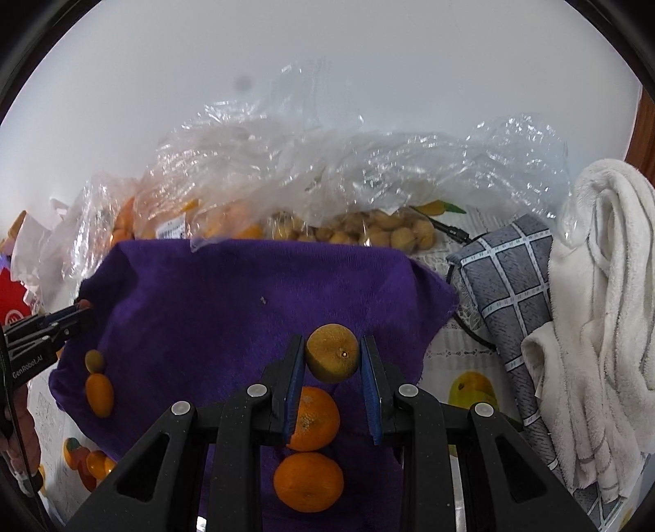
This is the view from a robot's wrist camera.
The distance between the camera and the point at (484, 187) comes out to 14.2 cm.
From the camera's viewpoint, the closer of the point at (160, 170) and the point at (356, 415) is the point at (356, 415).
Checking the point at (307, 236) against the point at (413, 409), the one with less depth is the point at (413, 409).
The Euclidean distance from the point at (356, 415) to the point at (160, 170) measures 30.6 cm.
